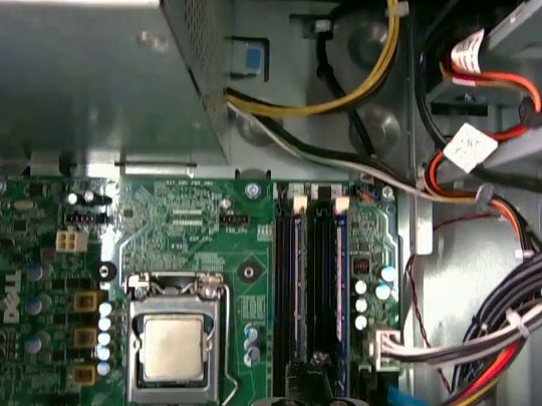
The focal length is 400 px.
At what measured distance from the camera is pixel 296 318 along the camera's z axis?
20.3 centimetres

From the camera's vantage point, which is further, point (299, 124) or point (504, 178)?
point (299, 124)

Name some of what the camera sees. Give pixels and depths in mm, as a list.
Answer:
- green motherboard (192, 228): 211 mm
- processor socket (174, 346): 198 mm
- white tag (469, 147): 146 mm

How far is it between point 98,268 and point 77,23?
0.502 feet

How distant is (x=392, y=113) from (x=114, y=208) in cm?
16.3

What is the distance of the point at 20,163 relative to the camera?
0.22 metres

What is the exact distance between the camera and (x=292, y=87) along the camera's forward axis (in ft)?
0.76

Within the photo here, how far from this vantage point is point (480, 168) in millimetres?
153

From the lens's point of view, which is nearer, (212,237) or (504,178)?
(504,178)

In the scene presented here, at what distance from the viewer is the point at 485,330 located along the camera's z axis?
163 mm

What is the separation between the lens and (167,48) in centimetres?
9.1

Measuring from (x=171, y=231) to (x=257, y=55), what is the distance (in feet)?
0.36

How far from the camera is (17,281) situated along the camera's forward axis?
0.673 ft

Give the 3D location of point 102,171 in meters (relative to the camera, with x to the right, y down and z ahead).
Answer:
(-0.092, -0.017, 0.220)

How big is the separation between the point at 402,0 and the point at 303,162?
0.11 m

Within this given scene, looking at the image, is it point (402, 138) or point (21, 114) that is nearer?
point (21, 114)

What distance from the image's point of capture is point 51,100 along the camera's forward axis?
125 millimetres

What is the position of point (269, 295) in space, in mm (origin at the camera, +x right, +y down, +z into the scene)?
(-1, 49, 208)
